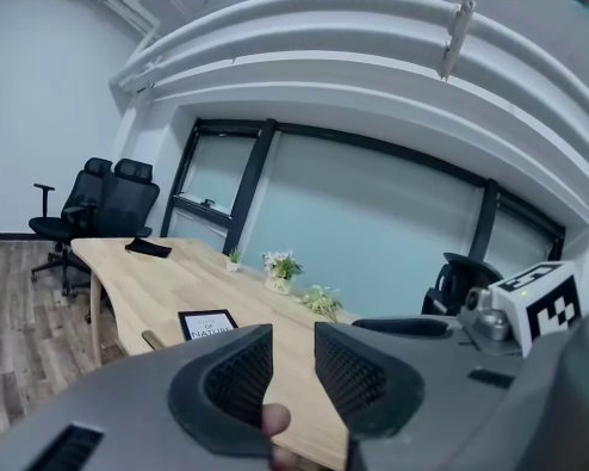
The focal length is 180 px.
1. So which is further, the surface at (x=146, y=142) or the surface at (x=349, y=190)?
the surface at (x=146, y=142)
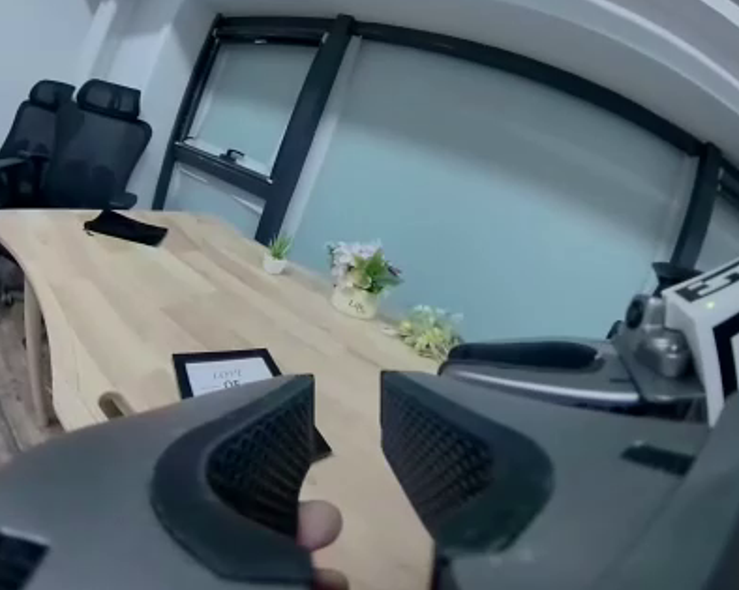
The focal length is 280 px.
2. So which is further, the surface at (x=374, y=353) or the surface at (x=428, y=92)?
the surface at (x=428, y=92)
